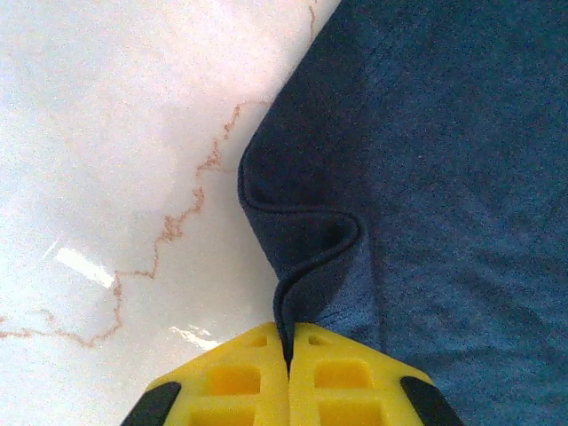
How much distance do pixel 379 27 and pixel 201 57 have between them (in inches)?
1.99

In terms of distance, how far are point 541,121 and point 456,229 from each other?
4.6 cm

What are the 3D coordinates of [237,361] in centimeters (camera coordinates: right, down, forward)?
(-1.0, 3.1, 7.1)

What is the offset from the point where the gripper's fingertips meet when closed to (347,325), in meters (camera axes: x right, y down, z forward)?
(0.019, 0.002, 0.021)

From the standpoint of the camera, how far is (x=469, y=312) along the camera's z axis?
0.409ft

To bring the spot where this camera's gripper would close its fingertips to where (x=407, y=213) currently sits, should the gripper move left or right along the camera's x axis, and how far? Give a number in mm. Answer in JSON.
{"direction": "right", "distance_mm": 38}

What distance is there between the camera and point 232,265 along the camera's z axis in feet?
0.351

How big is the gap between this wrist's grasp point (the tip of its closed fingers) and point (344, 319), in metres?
0.027

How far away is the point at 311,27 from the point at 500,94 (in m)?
0.065

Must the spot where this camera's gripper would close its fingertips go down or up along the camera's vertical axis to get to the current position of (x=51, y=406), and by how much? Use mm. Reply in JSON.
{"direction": "down", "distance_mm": 25}

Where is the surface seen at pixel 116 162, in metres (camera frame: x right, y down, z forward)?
(-0.046, -0.014, 0.095)

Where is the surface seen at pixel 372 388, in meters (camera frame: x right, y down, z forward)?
(0.015, 0.031, 0.061)

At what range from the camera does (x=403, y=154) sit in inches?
4.24

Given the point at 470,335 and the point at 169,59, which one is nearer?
the point at 169,59

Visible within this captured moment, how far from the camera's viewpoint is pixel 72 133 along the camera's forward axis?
0.091 m

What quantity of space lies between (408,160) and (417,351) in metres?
0.069

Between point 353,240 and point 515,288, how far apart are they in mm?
68

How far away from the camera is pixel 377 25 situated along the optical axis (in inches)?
3.86

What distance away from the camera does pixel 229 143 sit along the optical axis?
0.099m

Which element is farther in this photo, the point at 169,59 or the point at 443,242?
the point at 443,242

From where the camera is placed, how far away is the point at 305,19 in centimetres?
9.6

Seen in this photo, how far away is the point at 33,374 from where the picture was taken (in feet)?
0.338

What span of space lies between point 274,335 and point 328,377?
17mm

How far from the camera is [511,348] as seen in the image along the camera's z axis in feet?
0.436

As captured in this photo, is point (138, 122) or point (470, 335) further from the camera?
point (470, 335)
